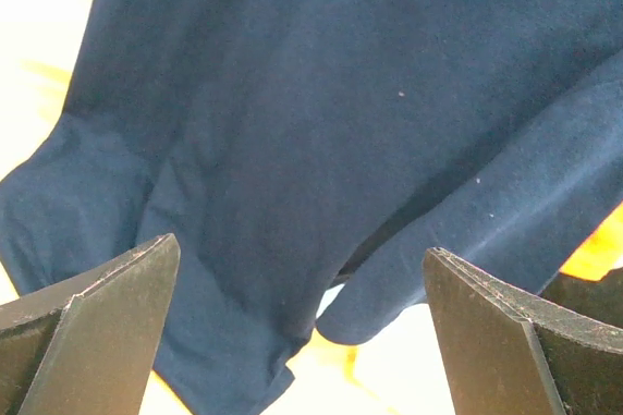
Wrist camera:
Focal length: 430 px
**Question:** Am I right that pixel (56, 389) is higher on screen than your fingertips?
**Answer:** No.

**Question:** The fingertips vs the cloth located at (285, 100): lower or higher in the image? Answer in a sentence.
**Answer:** In the image, the fingertips appear lower than the cloth located at (285, 100).

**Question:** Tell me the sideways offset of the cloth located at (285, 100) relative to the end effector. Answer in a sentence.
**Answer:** The TCP must translate sideways to align with the cloth located at (285, 100), by 1.4 cm left.

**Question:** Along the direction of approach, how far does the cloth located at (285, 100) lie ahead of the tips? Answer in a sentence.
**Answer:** Counting only the direction the gripper points, the cloth located at (285, 100) is ahead of the jaw tips by 16.7 cm.

